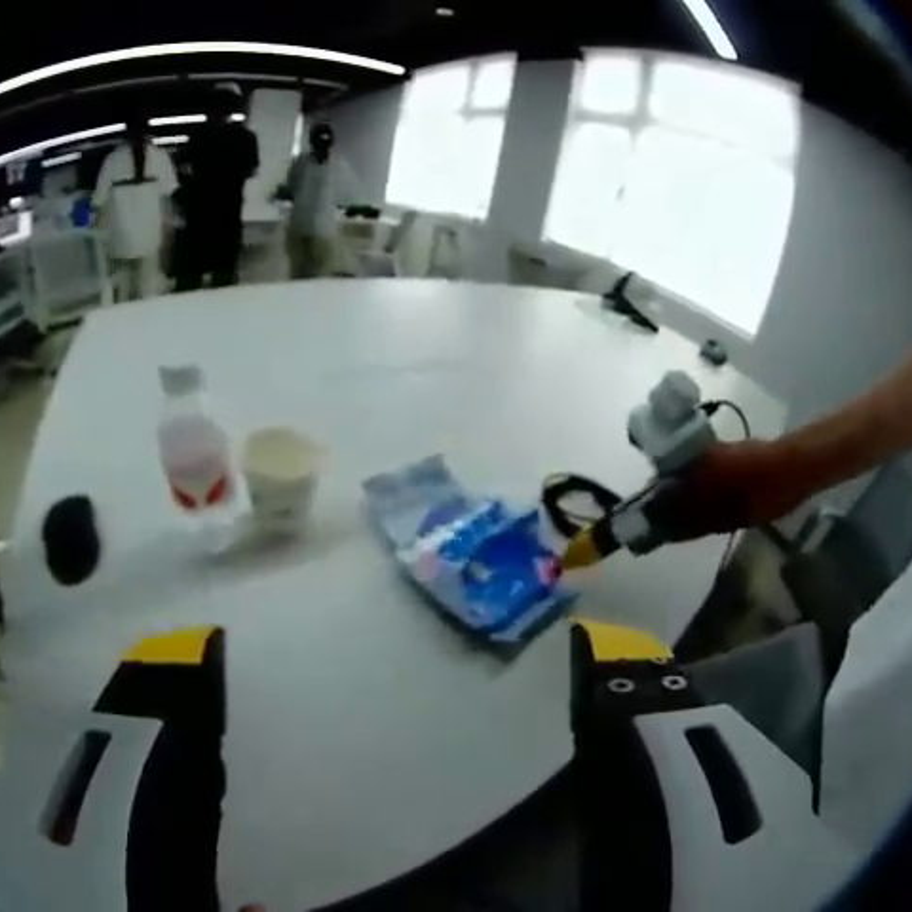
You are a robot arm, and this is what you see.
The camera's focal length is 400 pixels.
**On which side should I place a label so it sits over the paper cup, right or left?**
left

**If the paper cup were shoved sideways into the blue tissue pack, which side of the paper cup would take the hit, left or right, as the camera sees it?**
right

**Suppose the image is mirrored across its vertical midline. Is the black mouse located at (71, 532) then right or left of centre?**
right

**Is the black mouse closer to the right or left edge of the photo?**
left

